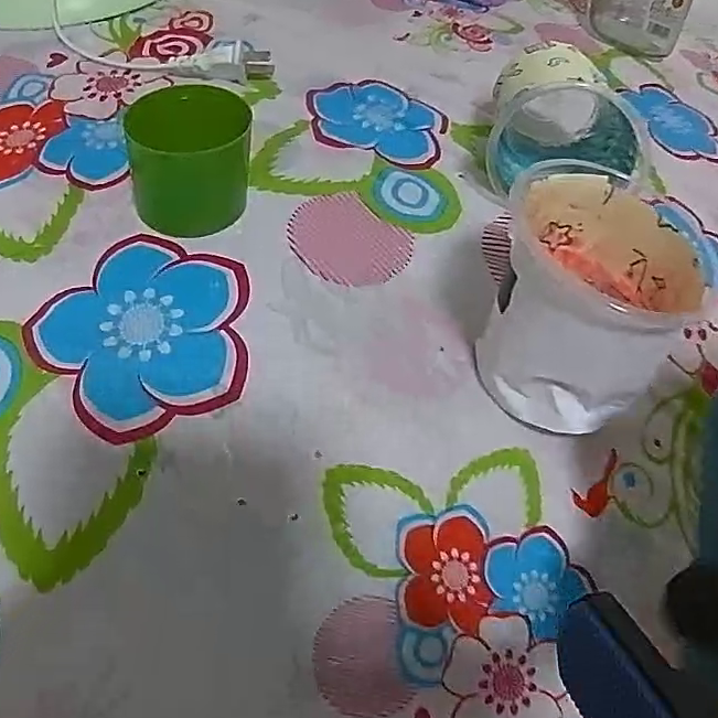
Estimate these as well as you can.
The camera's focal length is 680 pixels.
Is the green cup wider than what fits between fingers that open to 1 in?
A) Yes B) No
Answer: A
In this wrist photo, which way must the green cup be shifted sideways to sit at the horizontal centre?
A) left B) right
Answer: B
